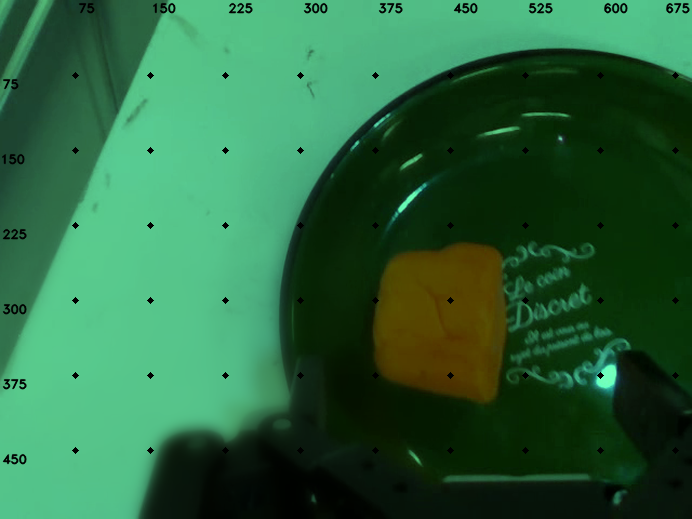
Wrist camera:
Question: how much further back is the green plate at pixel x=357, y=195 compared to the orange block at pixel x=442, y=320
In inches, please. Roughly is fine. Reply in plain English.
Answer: Around 2 inches, I think.

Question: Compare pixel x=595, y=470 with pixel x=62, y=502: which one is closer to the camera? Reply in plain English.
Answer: Pixel x=595, y=470, it seems.

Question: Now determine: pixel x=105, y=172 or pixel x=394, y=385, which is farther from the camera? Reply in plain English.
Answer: I'd go with pixel x=105, y=172.

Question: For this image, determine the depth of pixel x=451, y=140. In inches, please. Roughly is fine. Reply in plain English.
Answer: That's 12 inches.

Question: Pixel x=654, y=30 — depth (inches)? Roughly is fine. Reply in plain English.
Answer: The depth is 12 inches.

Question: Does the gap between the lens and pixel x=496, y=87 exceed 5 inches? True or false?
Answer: true

